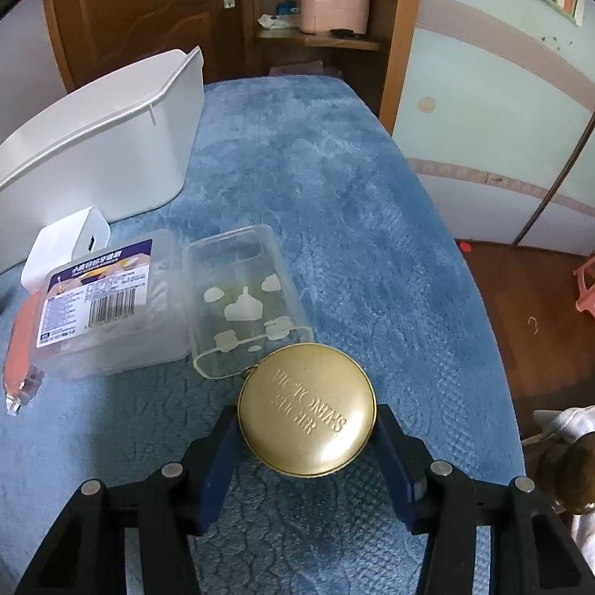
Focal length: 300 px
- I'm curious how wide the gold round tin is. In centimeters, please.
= 5.0
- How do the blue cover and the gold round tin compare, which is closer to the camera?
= gold round tin
